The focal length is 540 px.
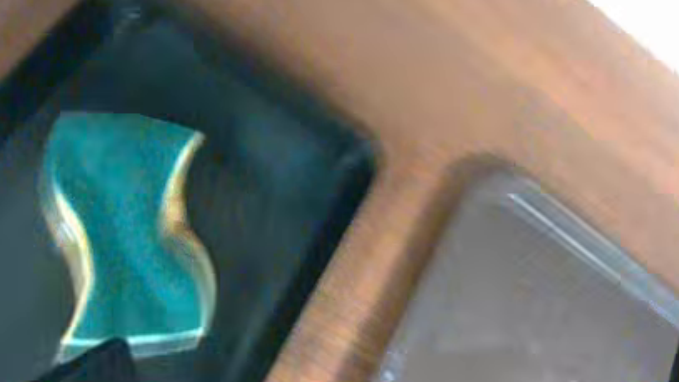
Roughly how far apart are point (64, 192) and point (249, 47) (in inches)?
5.75

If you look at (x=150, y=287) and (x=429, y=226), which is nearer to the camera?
(x=150, y=287)

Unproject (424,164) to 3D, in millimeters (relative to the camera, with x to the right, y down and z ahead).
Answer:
(63, -19, 391)

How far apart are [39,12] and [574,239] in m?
0.40

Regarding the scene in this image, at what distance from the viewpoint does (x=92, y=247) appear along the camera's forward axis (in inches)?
11.16

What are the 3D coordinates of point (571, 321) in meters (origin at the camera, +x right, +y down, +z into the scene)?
(0.180, 0.101, 0.404)

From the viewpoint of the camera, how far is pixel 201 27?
0.36 m

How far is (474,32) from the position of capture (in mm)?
430

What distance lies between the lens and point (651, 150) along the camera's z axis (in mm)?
470

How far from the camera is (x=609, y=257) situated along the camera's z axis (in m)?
0.43

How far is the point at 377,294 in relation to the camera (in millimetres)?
359

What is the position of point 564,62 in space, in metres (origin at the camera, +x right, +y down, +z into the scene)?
(0.200, -0.114, 0.457)

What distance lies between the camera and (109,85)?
332 millimetres

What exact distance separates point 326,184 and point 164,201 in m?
0.10

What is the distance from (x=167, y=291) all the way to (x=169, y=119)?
0.353 ft

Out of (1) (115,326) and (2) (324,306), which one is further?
(2) (324,306)

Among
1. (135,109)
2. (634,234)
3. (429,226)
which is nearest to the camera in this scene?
(135,109)

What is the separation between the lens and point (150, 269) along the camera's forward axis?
11.37 inches

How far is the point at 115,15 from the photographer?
1.104 feet

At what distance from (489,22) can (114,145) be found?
0.30 meters

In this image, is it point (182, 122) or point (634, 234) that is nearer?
point (182, 122)

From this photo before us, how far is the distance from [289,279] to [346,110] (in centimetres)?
12.1

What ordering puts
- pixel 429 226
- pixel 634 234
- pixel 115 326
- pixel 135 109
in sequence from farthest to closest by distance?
pixel 634 234
pixel 429 226
pixel 135 109
pixel 115 326
